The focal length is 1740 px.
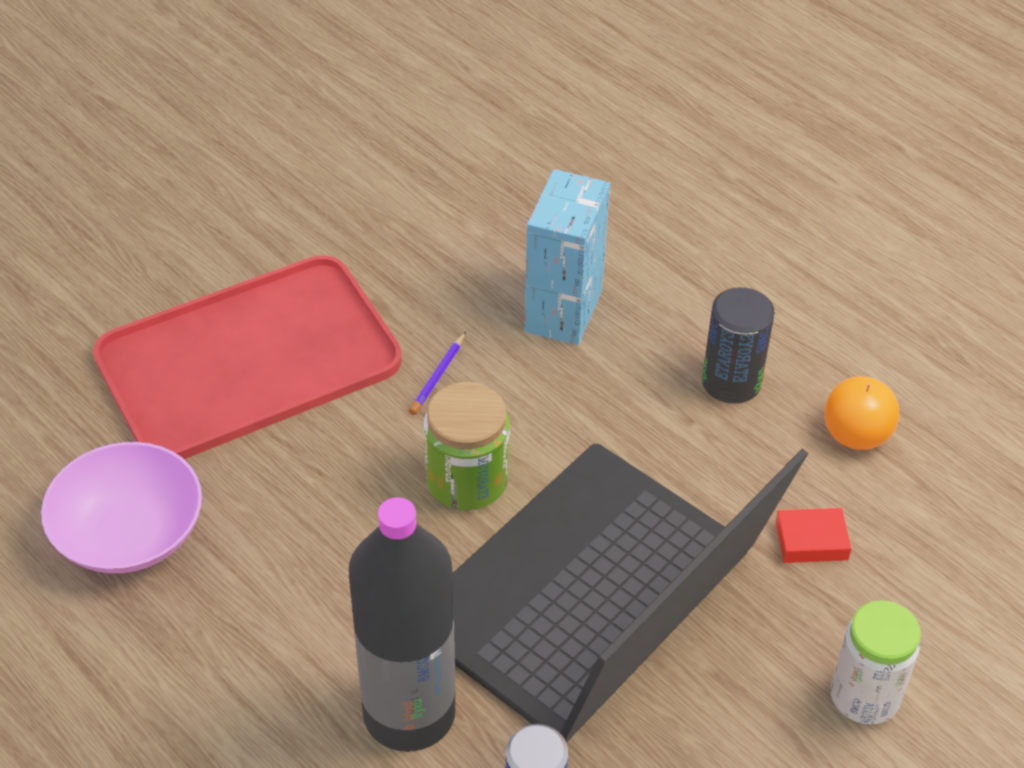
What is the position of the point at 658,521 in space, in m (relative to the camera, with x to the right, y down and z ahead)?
(0.150, 0.141, 1.776)

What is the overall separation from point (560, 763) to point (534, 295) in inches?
24.30

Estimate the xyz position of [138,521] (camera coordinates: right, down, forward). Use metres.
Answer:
(-0.382, 0.141, 1.779)

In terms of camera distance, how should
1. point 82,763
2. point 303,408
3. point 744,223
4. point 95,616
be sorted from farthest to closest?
point 744,223 > point 303,408 > point 95,616 > point 82,763

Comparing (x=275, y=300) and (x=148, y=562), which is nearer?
(x=148, y=562)

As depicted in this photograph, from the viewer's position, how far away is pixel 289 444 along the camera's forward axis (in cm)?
185.4

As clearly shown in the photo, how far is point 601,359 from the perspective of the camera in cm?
193.9

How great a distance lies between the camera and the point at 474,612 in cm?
170.2

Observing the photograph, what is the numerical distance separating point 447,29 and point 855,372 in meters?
0.767

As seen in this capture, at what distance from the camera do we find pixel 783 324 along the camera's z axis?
1978mm

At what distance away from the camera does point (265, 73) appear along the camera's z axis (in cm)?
226.1

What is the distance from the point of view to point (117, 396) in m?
1.876

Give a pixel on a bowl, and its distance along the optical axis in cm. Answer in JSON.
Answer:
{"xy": [122, 507], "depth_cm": 179.1}

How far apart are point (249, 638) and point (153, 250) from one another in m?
0.561

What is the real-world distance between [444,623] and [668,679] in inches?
11.27

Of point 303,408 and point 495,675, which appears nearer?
point 495,675

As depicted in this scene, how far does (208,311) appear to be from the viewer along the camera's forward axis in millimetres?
1976

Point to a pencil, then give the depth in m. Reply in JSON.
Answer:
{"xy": [436, 376], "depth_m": 1.907}

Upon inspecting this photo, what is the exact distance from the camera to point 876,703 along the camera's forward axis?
1.604 meters
